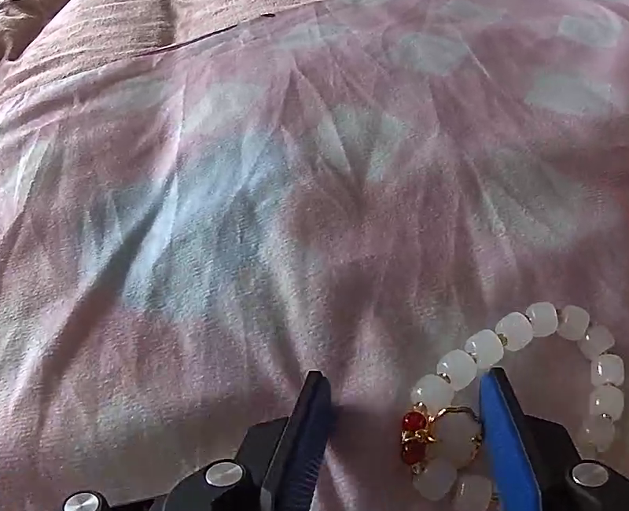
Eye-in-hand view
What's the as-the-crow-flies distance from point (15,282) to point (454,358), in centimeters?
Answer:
around 16.0 centimeters
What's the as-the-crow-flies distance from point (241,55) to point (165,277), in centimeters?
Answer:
around 14.6 centimeters
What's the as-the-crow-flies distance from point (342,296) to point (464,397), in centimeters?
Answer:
around 4.6 centimeters
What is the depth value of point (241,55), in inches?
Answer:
around 9.6 inches
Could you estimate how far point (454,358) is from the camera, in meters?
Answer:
around 0.126 meters
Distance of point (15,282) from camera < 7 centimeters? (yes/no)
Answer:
no
